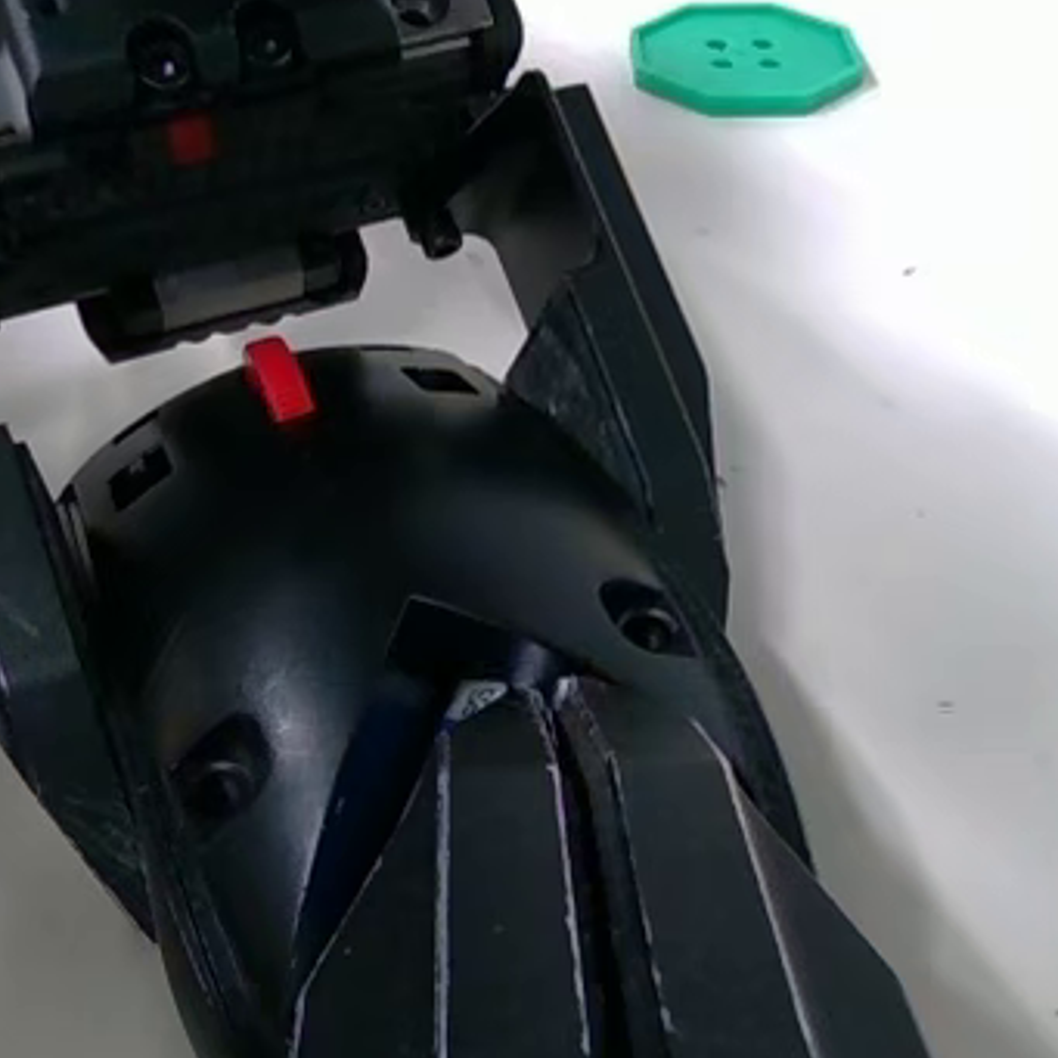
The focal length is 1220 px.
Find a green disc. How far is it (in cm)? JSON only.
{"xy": [715, 57], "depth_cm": 25.4}
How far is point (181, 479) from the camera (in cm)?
12.8
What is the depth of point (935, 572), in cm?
15.6
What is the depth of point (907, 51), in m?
0.26
